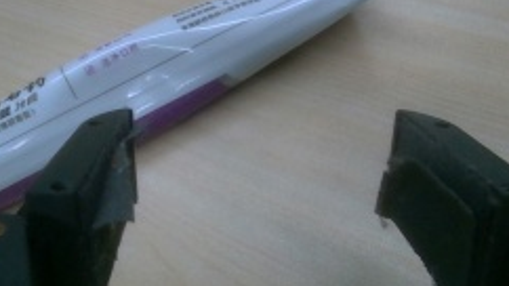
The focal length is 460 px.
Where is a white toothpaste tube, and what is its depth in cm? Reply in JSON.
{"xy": [123, 83], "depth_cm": 15.5}
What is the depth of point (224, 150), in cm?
16.1
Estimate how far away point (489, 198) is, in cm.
6.7
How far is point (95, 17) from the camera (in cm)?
20.9
